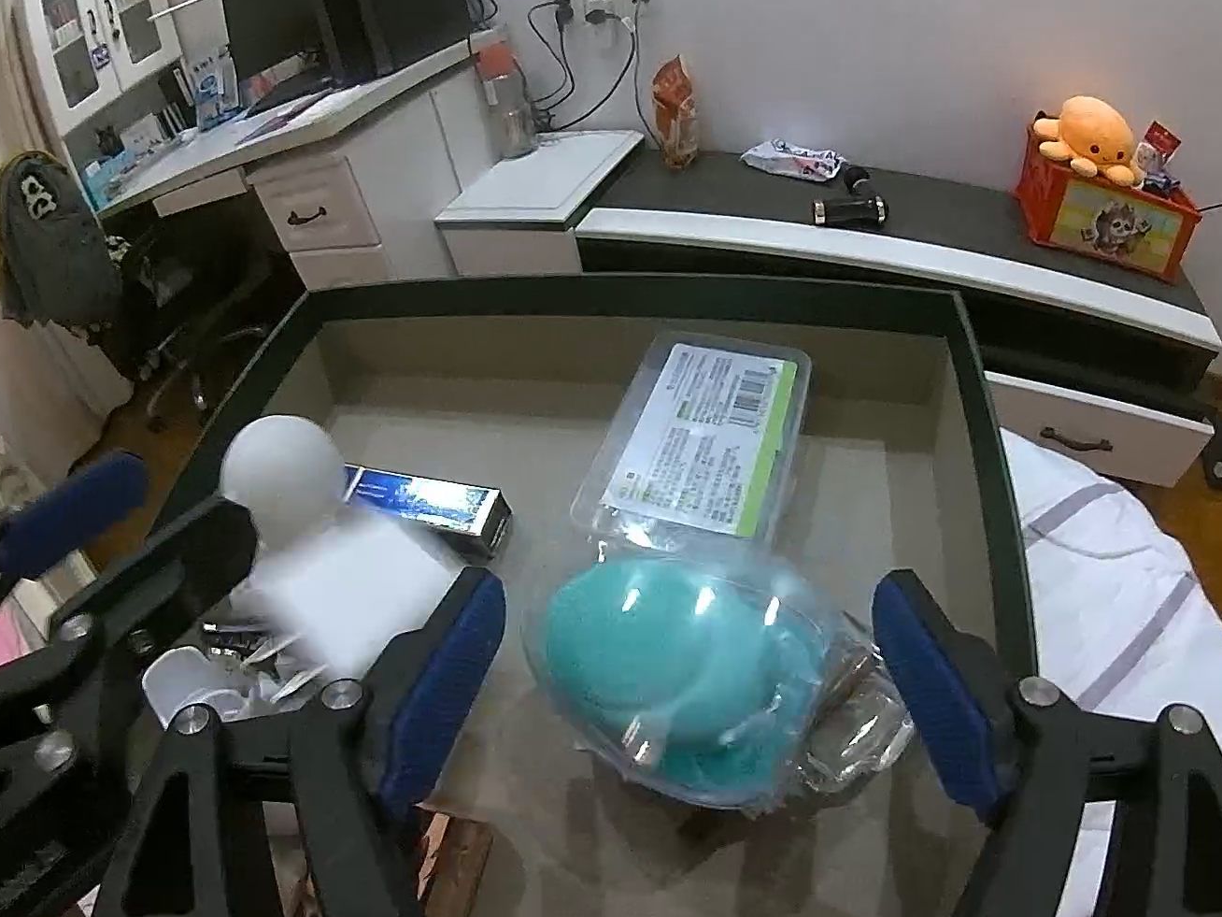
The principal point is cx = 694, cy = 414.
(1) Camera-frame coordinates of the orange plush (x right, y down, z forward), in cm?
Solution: (66.2, -47.5, 67.2)
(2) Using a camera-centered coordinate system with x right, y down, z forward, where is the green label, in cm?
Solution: (0.6, 0.5, 17.6)
